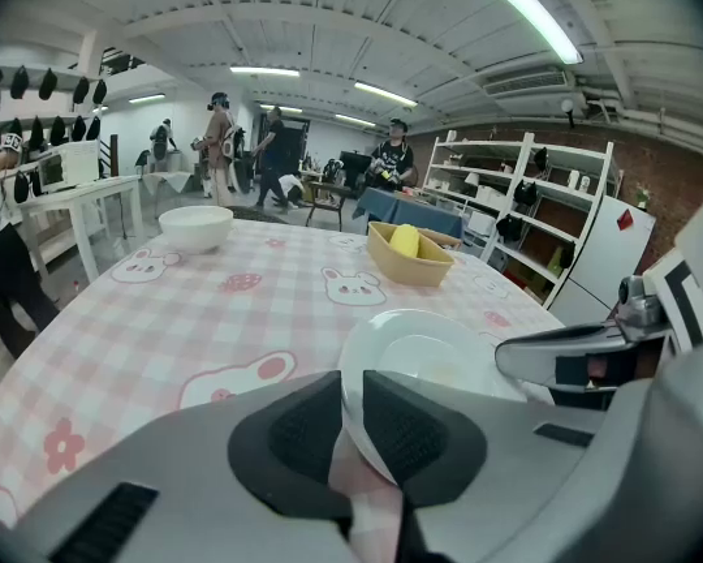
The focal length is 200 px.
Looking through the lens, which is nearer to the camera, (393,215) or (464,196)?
(393,215)

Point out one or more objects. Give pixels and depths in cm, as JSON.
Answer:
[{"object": "plate", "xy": [435, 353], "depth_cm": 15.1}]

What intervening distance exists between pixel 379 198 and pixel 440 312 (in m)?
1.60

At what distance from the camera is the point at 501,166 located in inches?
93.34

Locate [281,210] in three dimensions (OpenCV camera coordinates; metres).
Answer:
(-1.353, -1.380, 3.587)

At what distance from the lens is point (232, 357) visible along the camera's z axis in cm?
12.7

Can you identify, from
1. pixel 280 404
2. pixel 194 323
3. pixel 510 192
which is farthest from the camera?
pixel 510 192

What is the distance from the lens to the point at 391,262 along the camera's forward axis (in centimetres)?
28.0

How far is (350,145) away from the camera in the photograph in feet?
17.45

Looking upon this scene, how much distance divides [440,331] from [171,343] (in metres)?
0.22

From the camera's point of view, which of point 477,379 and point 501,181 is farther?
point 501,181

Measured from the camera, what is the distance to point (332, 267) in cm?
28.1

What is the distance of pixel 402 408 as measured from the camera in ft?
0.24

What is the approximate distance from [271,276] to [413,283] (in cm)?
19.6

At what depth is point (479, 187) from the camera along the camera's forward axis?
2.75 meters

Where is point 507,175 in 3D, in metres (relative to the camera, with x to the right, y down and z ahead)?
(2.207, -1.490, 2.168)

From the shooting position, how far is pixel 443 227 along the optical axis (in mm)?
1490

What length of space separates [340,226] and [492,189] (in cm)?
253.5
